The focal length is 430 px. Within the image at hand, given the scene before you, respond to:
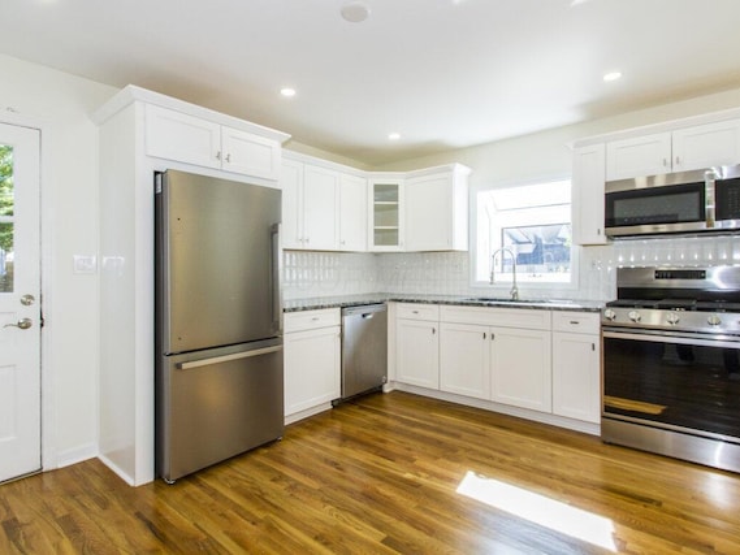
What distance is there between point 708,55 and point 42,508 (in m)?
4.46

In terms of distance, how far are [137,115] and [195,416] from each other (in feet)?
5.75

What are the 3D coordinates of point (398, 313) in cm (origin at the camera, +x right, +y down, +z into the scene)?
(27, 36, 417)

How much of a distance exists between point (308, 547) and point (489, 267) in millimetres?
3166

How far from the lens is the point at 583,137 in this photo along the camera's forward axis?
368 centimetres

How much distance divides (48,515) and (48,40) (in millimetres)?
2477

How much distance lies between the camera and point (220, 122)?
8.90 feet

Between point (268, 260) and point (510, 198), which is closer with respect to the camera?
point (268, 260)

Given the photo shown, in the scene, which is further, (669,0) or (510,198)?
(510,198)

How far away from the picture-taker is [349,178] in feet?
13.8

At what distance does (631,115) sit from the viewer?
3.49 meters

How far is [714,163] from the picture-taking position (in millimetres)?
2897

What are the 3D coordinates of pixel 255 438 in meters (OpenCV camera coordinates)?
(-0.76, 1.07, 2.79)

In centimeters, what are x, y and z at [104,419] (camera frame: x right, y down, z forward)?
(-169, 90, 265)

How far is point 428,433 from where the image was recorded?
10.4 feet

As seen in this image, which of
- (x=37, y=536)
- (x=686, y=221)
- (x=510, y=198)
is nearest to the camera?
(x=37, y=536)

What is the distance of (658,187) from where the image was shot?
3.03 metres

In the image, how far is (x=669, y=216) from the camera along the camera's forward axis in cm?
299

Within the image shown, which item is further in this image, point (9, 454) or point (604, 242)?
point (604, 242)

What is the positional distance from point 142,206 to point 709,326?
3431 mm

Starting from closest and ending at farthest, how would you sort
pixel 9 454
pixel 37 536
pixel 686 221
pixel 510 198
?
pixel 37 536, pixel 9 454, pixel 686 221, pixel 510 198

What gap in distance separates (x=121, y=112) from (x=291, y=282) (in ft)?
6.63

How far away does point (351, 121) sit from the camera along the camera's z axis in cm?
361
